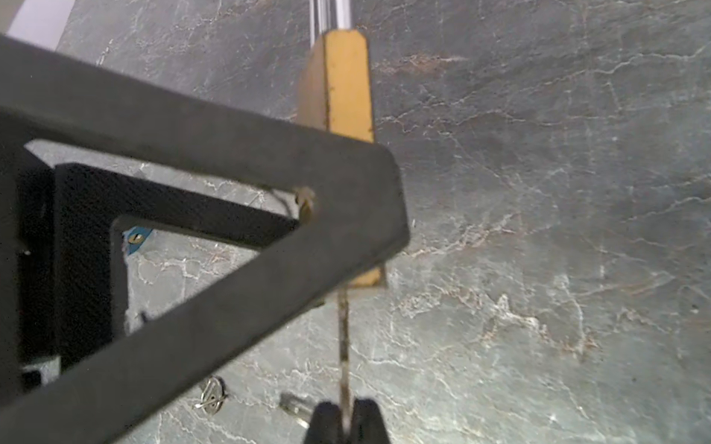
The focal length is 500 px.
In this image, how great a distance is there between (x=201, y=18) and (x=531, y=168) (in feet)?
1.050

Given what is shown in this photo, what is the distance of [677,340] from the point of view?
0.590ft

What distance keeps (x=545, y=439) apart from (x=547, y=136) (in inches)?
4.37

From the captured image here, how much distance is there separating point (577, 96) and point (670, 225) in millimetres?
60

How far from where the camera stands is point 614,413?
0.617ft

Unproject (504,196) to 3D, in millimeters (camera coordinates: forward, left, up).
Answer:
(224, -65, 12)

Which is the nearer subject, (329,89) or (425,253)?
(329,89)

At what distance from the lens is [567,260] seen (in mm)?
205

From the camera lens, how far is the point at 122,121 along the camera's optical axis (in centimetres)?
7.2

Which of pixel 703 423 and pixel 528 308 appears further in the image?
pixel 528 308

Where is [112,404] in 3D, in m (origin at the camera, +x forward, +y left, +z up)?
(0.065, 0.030, -0.021)

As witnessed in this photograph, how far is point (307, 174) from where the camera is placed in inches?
3.13

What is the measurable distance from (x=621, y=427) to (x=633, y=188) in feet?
0.260

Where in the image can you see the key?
[344, 340]

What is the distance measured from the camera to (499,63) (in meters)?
0.236

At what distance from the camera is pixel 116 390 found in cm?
6.6

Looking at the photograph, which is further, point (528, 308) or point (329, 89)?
point (528, 308)

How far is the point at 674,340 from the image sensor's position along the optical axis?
180mm
